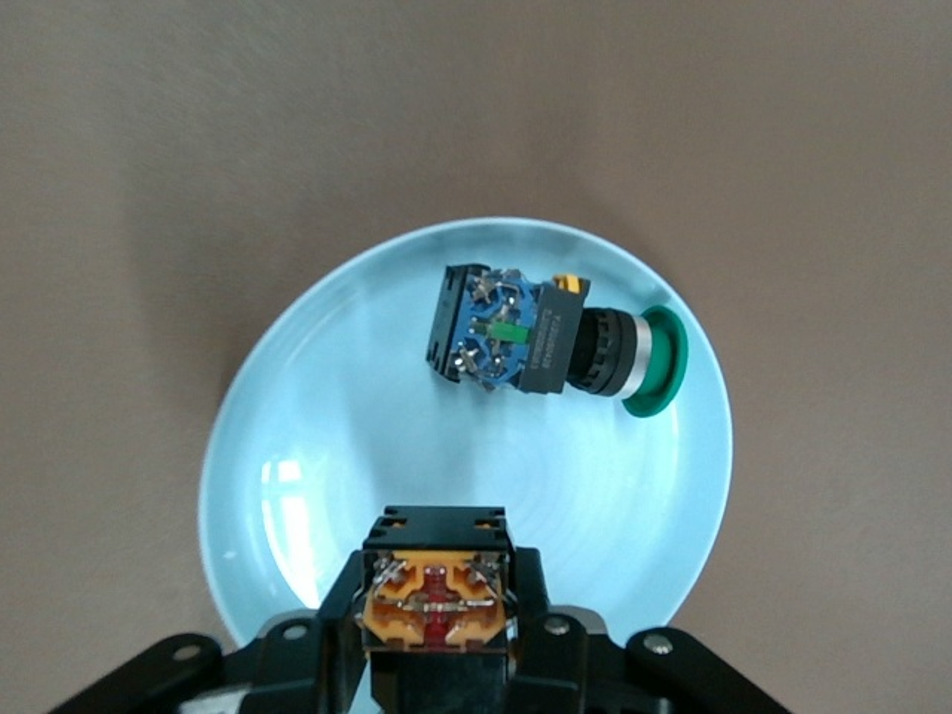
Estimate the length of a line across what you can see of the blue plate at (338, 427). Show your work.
Actual span: about 17.6 cm
Edges: (213, 430), (731, 430)
Span in the image = 731 - 213 = 518 px
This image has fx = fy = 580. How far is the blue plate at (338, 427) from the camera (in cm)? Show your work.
Depth = focal length * actual span / span in the image = 580 * 17.6 / 518 = 19.7 cm
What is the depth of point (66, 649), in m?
0.183
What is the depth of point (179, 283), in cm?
17.0
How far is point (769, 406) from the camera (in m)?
0.243
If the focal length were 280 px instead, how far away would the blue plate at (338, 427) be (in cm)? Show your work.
Depth = focal length * actual span / span in the image = 280 * 17.6 / 518 = 9.5 cm
